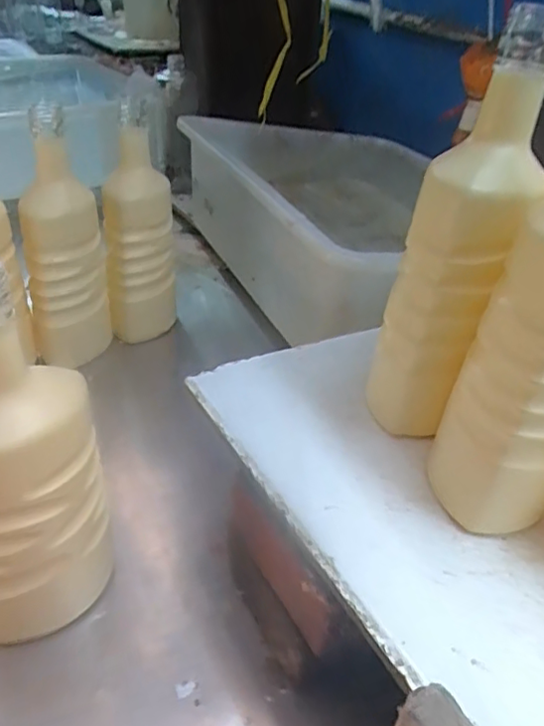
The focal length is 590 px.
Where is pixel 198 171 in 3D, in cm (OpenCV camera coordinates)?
(-11.1, -28.8, 89.0)

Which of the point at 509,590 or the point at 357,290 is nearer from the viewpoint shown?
the point at 509,590

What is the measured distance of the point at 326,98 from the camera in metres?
1.09

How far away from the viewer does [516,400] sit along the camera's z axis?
0.999 ft

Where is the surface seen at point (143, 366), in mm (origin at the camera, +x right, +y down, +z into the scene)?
(-150, 5, 685)

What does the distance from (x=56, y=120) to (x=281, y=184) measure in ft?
1.56

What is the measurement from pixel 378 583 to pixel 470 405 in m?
0.11

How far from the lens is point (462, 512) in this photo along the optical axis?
1.118ft

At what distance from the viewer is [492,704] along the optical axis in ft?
0.88

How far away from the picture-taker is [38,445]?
31.5 centimetres

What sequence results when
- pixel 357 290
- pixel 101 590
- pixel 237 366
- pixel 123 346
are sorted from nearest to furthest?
1. pixel 101 590
2. pixel 237 366
3. pixel 357 290
4. pixel 123 346

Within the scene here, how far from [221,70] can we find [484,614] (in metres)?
0.96

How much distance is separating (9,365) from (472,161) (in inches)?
10.94

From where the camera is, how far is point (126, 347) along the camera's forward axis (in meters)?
0.70

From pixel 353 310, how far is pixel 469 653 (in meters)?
0.32

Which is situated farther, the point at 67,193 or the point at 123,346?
the point at 123,346

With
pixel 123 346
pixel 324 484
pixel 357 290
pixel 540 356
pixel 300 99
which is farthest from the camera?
pixel 300 99

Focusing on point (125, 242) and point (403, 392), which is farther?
point (125, 242)

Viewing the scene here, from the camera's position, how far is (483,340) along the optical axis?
335 mm

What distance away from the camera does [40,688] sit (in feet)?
1.22

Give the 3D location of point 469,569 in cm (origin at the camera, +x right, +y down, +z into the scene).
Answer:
(10.8, 11.4, 32.9)

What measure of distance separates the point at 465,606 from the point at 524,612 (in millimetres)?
31

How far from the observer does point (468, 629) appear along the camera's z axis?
0.975ft
